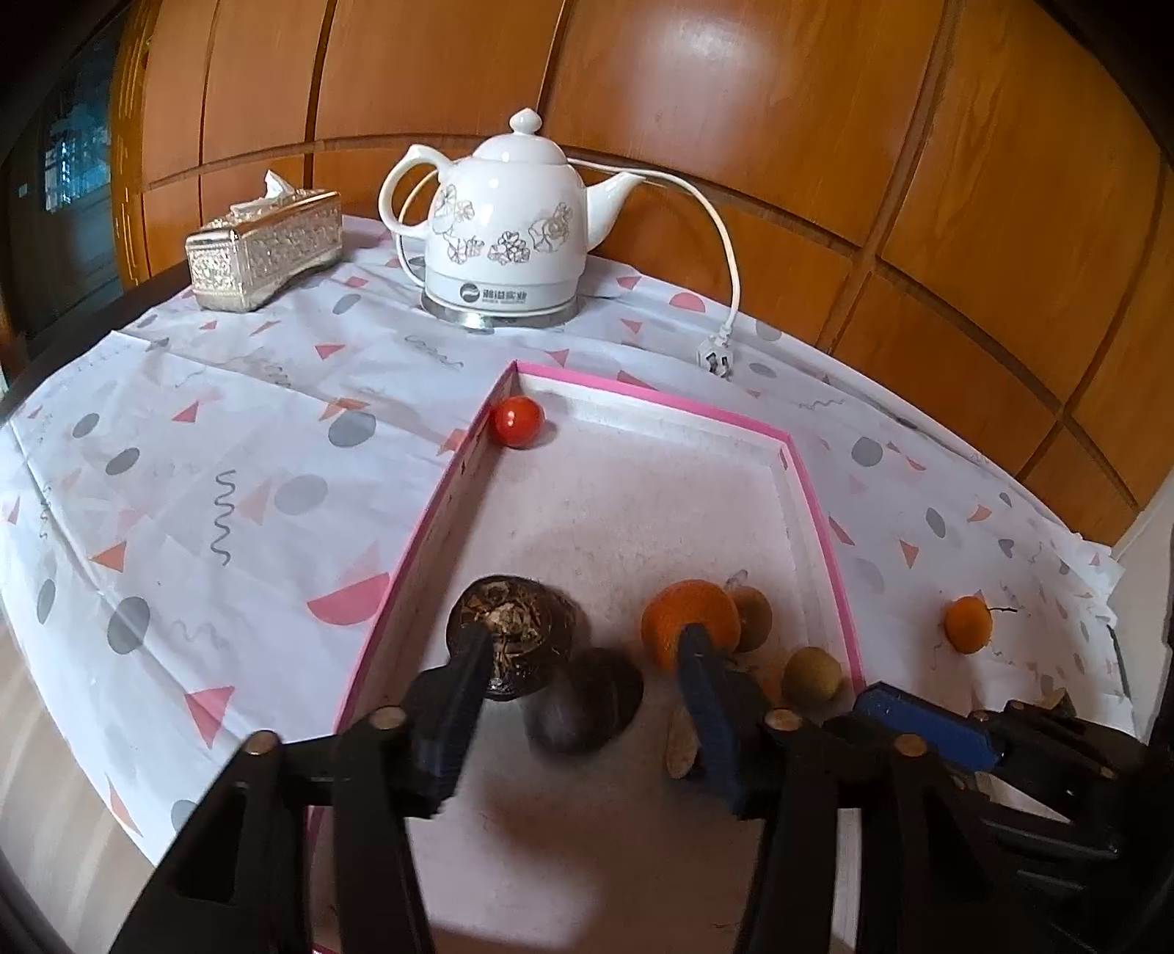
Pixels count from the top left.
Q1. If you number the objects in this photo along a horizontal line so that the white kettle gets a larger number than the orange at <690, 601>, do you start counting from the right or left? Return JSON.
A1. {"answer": "right"}

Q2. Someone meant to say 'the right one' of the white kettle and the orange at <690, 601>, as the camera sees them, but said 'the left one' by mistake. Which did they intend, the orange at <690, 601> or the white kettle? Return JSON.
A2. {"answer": "the orange"}

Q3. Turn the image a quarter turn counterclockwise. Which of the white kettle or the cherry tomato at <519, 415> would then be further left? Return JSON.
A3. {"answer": "the white kettle"}

